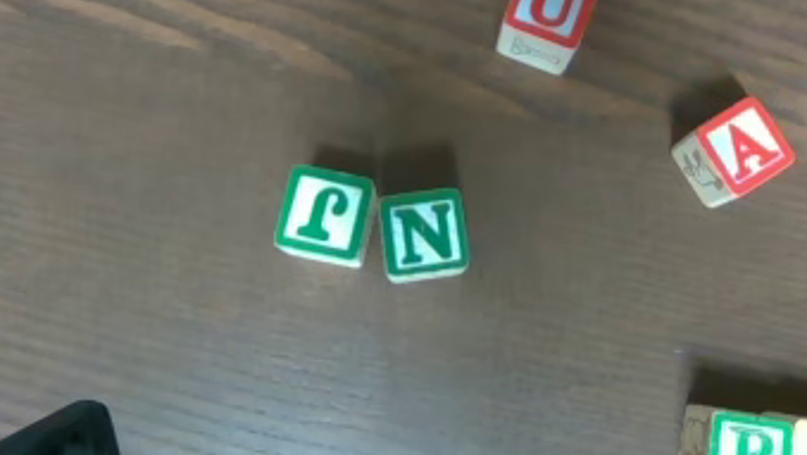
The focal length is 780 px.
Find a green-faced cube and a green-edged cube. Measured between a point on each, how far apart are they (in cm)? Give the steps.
Green-faced cube: pixel (327, 201), depth ~ 27.3 cm
Green-edged cube: pixel (734, 444), depth ~ 26.9 cm
Gap in the image plane ~ 16.6 cm
Depth gap = 27.3 - 26.9 = 0.4 cm
Total distance = sqrt(gap in the image plane**2 + depth gap**2) = sqrt(16.6**2 + 0.4**2) = 16.6 cm
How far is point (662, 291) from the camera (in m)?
0.308
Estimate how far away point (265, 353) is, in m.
0.290
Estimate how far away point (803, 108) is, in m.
0.329
